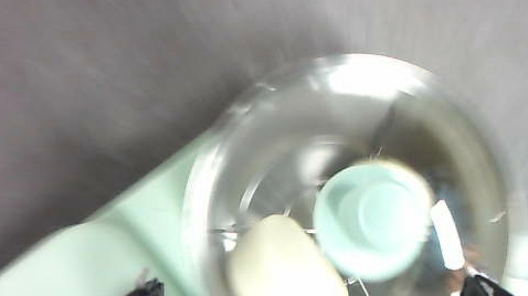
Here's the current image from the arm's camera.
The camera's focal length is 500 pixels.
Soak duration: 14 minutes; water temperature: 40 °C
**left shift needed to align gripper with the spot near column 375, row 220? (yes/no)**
no

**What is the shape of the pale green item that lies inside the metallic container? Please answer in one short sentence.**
It is round.

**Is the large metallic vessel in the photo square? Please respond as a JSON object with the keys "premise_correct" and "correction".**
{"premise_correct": false, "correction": "The large metallic vessel is round, not square."}

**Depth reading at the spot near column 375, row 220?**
approx. 18.7 cm

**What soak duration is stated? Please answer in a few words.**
14 minutes.

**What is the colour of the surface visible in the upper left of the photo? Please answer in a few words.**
Dark brownish grey.

